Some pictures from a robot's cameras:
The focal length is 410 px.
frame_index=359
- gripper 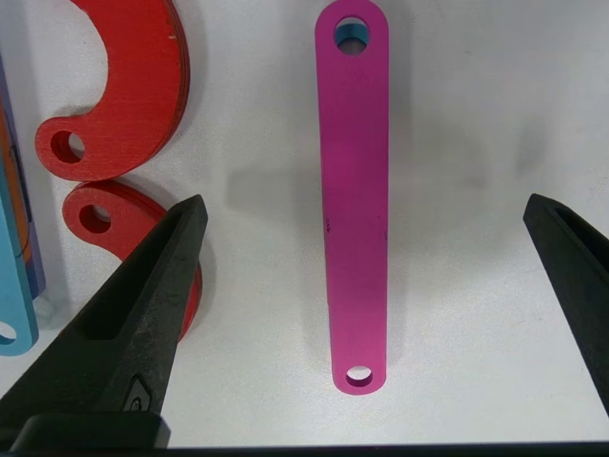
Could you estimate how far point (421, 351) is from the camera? approximately 15.6cm
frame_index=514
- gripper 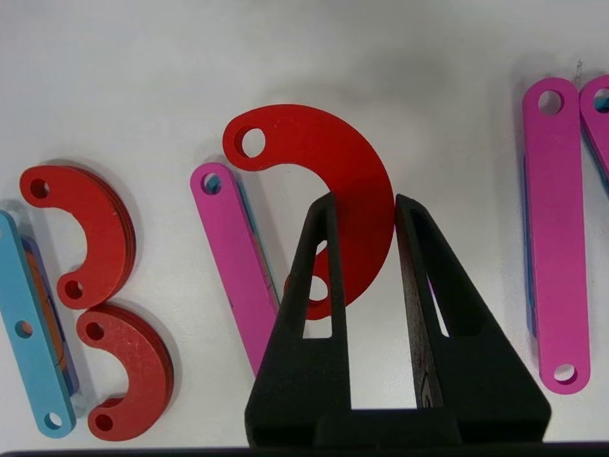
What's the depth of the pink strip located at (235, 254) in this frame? approximately 18.8cm
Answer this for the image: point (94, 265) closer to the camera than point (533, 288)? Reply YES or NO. NO
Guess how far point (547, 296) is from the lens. approximately 16.1cm
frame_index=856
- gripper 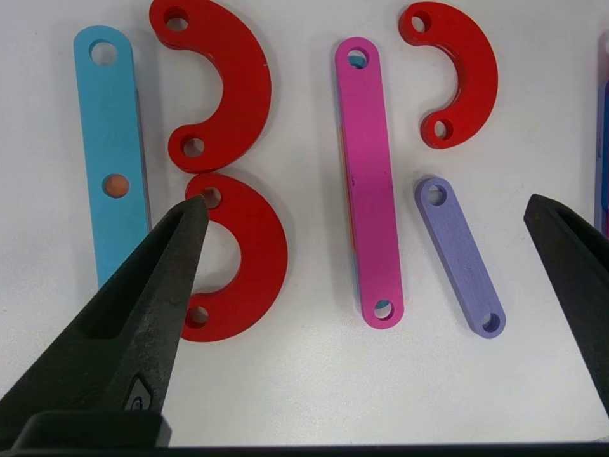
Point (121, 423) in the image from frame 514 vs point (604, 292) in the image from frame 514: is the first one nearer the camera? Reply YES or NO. NO
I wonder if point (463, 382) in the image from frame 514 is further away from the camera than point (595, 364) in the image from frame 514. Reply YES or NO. NO
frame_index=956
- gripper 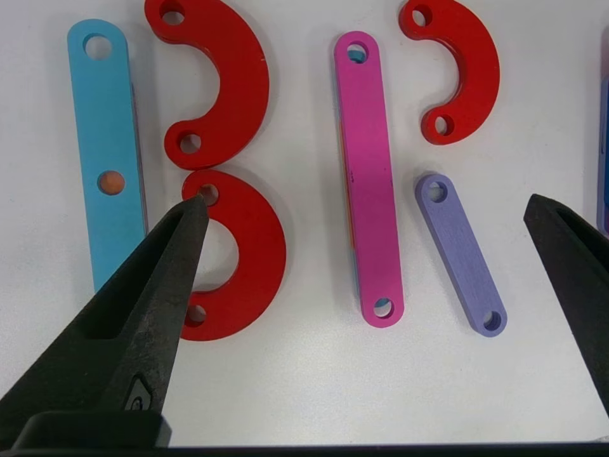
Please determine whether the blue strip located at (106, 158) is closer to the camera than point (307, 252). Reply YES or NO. YES
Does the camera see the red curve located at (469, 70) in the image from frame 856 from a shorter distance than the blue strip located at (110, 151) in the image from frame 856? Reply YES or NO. NO
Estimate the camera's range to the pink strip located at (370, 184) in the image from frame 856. approximately 18.5cm
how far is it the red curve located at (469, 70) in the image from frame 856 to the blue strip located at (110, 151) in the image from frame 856 approximately 16.4cm
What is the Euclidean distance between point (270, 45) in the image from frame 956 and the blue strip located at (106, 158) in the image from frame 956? approximately 8.3cm
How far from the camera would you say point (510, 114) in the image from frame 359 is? approximately 12.2cm
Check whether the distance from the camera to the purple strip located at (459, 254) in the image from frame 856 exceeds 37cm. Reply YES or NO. NO
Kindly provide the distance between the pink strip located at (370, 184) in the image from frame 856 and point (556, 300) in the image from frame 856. approximately 12.6cm
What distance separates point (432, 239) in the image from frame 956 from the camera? approximately 19.8cm
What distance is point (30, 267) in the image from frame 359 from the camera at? approximately 14.5cm
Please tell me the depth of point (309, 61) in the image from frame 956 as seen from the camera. approximately 18.3cm
